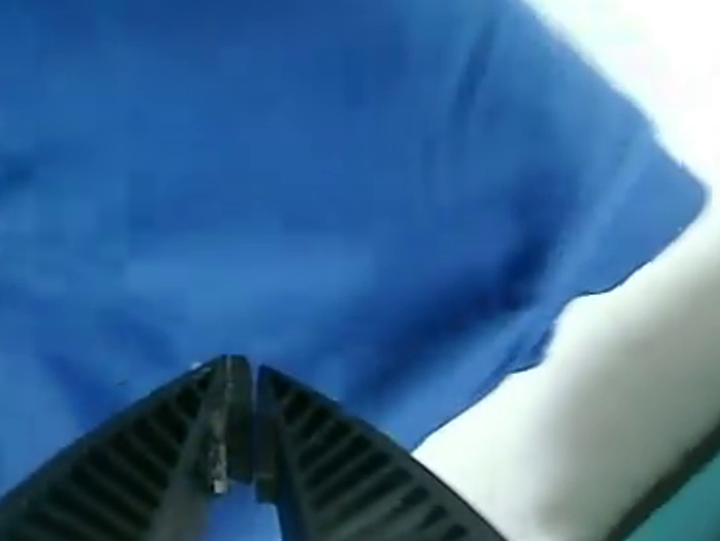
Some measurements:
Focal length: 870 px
I'm checking: the blue cloth at pixel [147, 91] further than 40 centimeters from the camera?
no
How far back from the lens is the spot at [715, 216]?
~21.8 centimeters
What's the camera depth reading for the spot at [191, 389]?
~12.3 centimeters
how far between the spot at [676, 437] and the blue cloth at pixel [147, 91]
~15.9 centimeters
I'd like the distance from the camera to the spot at [76, 347].
~20.5 centimeters
how far away is the spot at [676, 437] from the camera in this shot
~23.2 centimeters
What is the distance between the spot at [538, 64] and the spot at [268, 70], measured point to point?
~6.2 centimeters
